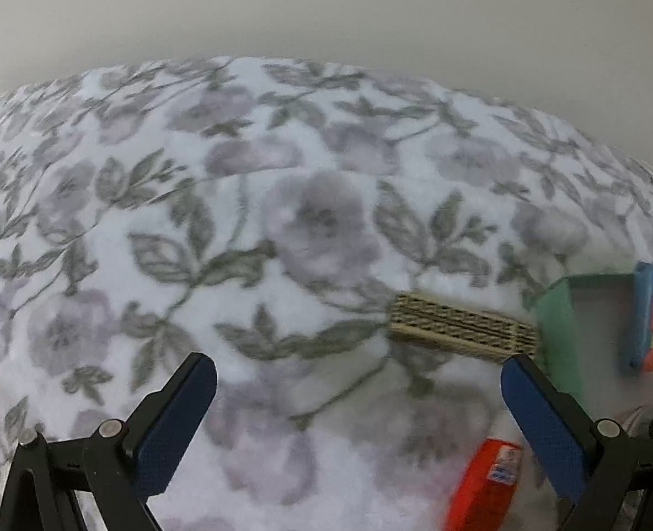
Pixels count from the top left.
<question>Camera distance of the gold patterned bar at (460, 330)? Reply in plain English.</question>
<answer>Along the camera's viewing axis, the gold patterned bar at (460, 330) is 15 cm out.</answer>
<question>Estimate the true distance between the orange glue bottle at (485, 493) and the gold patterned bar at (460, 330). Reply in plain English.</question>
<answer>The vector from the orange glue bottle at (485, 493) to the gold patterned bar at (460, 330) has a length of 8 cm.</answer>
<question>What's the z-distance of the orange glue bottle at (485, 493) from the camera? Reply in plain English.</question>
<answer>The orange glue bottle at (485, 493) is at a depth of 11 cm.</answer>
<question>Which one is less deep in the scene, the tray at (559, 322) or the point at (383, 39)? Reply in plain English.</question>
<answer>Measured from the camera, the closer of the tray at (559, 322) and the point at (383, 39) is the tray at (559, 322).</answer>
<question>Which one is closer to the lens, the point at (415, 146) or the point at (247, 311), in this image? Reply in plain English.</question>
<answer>Depth-wise, of the point at (415, 146) and the point at (247, 311), the nearer is the point at (247, 311).</answer>
